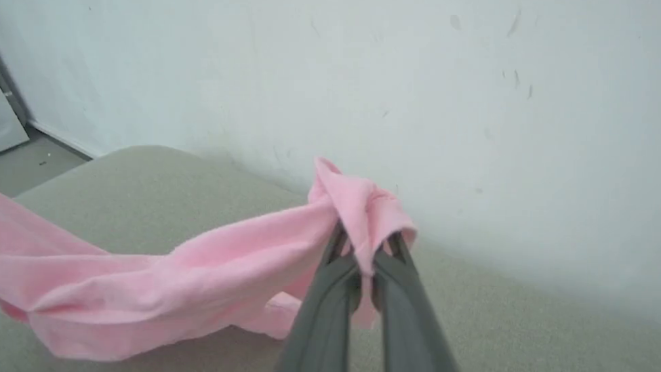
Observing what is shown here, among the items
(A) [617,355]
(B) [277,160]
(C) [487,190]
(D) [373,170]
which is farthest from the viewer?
(B) [277,160]

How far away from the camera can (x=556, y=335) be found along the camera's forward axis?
13.10 inches

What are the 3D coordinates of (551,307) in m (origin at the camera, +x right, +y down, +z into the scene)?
(0.252, 0.141, 0.361)

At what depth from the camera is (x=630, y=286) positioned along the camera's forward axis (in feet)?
1.329

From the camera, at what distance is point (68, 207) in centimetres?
53.6

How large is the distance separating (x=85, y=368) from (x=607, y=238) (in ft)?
1.893

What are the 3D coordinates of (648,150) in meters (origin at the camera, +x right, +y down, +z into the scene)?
(0.330, -0.036, 0.306)

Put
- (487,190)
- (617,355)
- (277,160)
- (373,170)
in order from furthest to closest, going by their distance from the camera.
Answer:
1. (277,160)
2. (373,170)
3. (487,190)
4. (617,355)

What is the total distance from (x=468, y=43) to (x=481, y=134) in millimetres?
112

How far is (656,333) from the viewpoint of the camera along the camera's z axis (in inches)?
13.00

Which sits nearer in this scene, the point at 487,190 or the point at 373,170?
the point at 487,190

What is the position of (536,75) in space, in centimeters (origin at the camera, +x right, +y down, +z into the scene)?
(21.7, -11.7, 32.6)

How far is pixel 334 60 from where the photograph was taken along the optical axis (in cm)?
45.7

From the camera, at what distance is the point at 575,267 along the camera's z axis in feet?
1.425

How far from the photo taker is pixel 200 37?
58.1 centimetres

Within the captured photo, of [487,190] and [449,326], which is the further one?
[487,190]

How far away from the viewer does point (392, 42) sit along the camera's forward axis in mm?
395

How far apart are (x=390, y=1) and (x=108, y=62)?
2.336ft

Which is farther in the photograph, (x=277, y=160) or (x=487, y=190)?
(x=277, y=160)

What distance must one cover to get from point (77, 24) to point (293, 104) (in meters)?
0.598

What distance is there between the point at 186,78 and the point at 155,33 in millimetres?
95

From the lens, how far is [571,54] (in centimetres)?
29.8

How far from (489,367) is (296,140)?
0.434 meters
